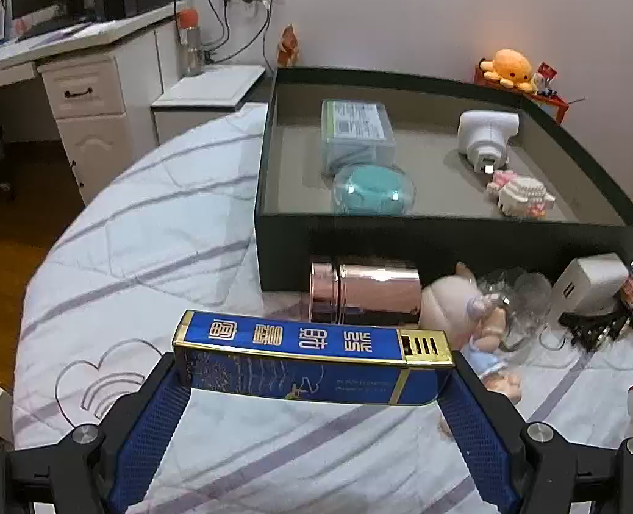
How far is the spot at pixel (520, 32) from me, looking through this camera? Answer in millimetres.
1064
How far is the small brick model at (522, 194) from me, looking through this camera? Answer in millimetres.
250
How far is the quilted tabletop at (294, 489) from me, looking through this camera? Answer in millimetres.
132
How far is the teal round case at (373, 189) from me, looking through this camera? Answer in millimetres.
234
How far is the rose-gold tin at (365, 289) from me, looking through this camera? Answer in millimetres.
163
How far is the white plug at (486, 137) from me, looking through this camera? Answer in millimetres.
289
